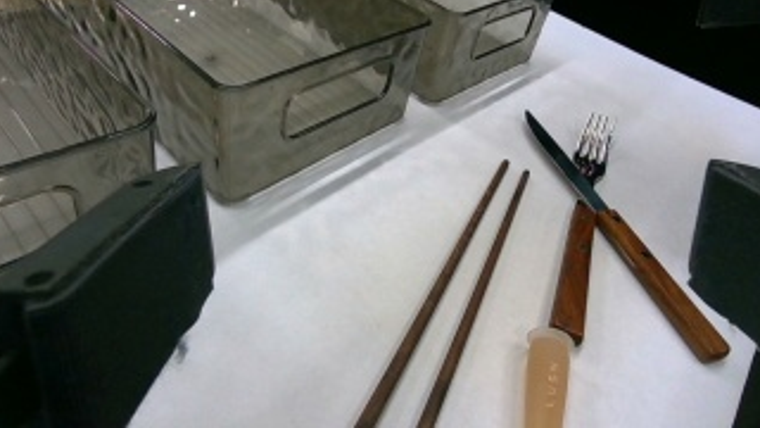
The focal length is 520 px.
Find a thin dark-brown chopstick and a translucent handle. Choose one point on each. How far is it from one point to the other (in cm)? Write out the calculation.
Thin dark-brown chopstick: at (395, 369), depth ≈ 22.2 cm
Translucent handle: at (549, 360), depth ≈ 22.3 cm
Offset in the image plane ≈ 6.7 cm
Depth offset = 22.3 - 22.2 = 0.1 cm
Total distance = sqrt(offset in the image plane^2 + depth offset^2) = sqrt(6.7^2 + 0.1^2) = 6.7 cm
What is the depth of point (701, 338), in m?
0.260
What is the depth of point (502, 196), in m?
0.329
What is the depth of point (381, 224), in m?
0.288
